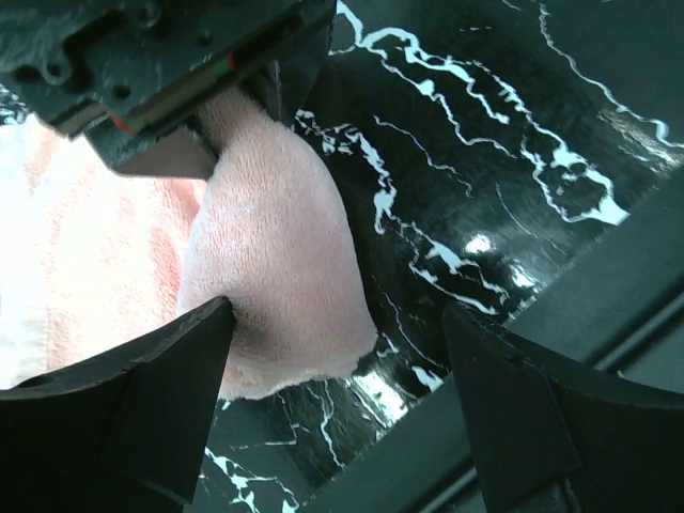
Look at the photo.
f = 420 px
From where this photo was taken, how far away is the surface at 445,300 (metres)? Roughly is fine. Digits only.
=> 0.19
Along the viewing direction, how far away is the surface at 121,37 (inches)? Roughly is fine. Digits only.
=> 3
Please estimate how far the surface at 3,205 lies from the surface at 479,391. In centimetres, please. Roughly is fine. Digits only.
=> 29
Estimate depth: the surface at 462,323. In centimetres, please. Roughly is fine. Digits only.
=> 13
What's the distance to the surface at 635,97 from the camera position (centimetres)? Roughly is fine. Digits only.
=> 17
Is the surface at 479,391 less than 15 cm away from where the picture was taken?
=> Yes.
